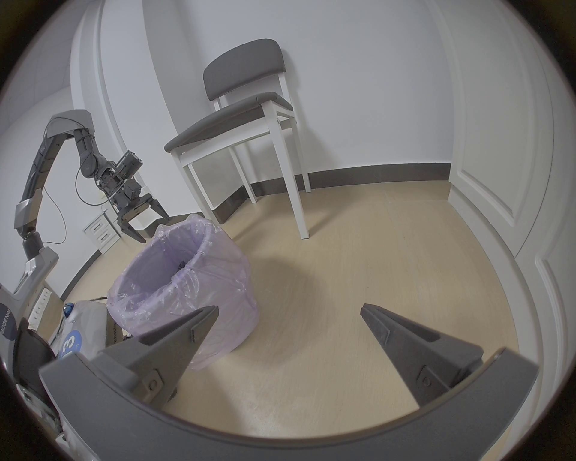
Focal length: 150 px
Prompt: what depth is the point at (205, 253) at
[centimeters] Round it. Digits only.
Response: 20

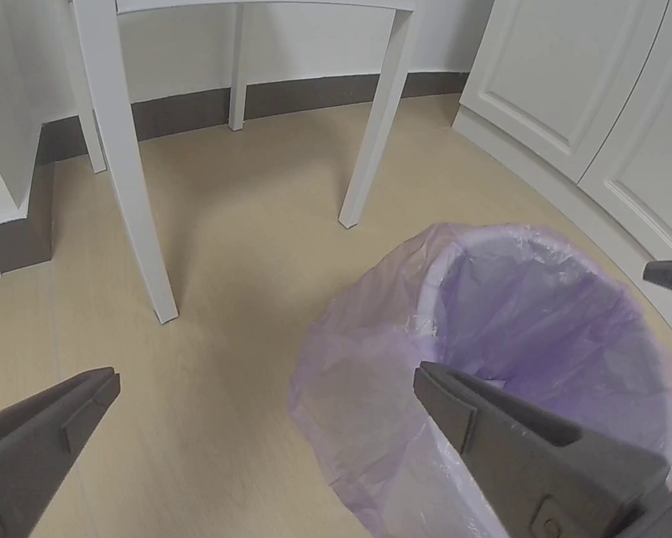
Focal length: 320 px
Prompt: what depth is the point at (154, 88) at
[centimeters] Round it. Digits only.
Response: 51

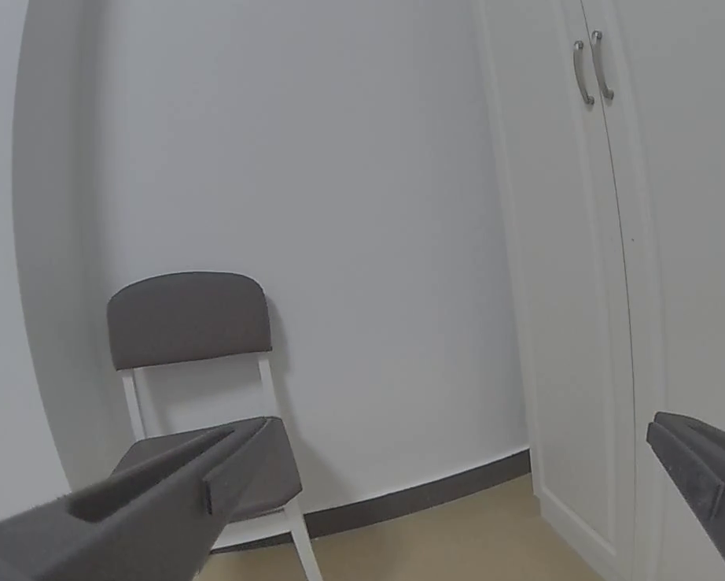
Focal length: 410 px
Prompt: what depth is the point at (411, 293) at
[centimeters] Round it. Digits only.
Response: 109

